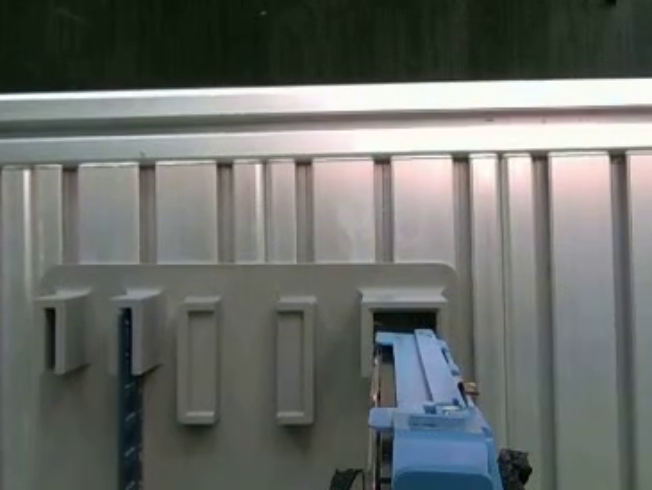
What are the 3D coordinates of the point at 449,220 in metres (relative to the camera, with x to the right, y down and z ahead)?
(0.062, -0.012, 0.352)

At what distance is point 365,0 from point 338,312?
0.935m

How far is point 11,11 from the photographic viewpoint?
121.6cm

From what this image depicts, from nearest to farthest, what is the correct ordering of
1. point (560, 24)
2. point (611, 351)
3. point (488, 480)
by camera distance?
point (488, 480) < point (611, 351) < point (560, 24)

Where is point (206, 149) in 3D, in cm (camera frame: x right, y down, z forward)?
(-6.0, -4.8, 35.9)

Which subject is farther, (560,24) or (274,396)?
(560,24)

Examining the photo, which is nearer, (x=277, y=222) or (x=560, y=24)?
(x=277, y=222)

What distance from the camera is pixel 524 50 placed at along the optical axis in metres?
1.152

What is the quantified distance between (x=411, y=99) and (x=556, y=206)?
90mm

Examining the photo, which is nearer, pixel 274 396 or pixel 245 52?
pixel 274 396

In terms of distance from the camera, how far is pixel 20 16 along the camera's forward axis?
1215mm

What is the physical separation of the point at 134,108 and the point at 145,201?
47 mm

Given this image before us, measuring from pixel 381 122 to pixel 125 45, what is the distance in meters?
0.961

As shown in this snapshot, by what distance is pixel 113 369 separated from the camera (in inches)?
13.65

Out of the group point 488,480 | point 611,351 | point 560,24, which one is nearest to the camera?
point 488,480

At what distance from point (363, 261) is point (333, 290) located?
21 mm

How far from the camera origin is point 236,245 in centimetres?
35.9

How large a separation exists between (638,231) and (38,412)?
1.022 feet

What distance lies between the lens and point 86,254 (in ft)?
1.196

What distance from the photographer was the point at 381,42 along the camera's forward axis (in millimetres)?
1168

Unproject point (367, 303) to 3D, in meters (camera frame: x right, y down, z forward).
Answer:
(0.019, 0.025, 0.315)

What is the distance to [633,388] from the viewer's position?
1.140ft

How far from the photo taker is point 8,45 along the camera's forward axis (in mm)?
1218
